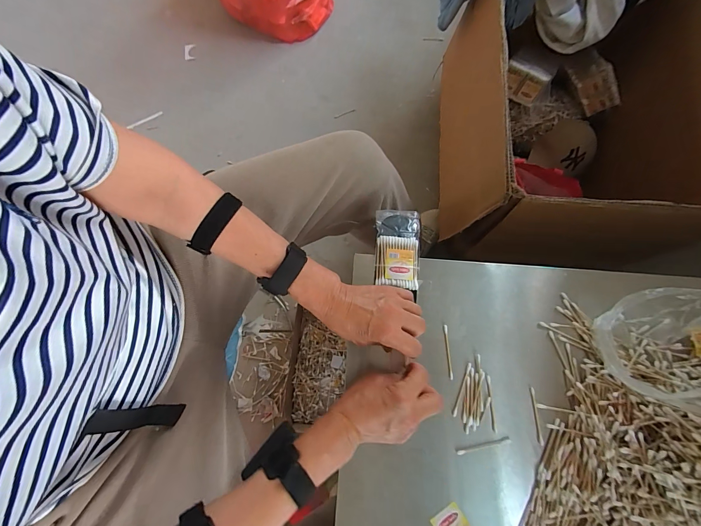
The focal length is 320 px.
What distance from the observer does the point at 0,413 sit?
17.1 centimetres

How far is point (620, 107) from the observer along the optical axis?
0.849 m

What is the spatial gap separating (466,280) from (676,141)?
2.617ft

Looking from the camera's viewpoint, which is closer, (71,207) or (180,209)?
(71,207)

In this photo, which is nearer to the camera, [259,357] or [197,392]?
[197,392]

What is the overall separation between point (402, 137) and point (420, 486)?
956mm

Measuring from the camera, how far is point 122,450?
340 mm

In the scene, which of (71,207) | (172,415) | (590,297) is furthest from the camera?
(590,297)

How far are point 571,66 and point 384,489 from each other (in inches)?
40.85

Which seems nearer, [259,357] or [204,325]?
[204,325]

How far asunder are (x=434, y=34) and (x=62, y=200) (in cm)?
125.2

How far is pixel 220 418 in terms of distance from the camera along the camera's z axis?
41.2 centimetres

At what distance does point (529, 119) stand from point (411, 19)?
1.905ft

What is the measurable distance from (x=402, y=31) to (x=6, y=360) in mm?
1325

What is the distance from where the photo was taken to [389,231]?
1.550ft

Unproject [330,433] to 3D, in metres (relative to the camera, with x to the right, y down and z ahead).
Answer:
(-0.022, 0.181, 0.344)

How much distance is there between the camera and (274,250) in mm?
349

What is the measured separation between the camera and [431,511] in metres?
0.409

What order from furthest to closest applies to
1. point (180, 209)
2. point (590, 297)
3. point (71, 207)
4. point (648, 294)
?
point (590, 297) > point (648, 294) > point (180, 209) > point (71, 207)

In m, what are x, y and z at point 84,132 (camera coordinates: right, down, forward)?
(-0.181, -0.089, 0.220)

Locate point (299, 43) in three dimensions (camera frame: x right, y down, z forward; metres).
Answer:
(-0.176, -0.753, 1.109)

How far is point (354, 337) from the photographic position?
0.383m

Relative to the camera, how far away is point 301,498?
1.042 feet
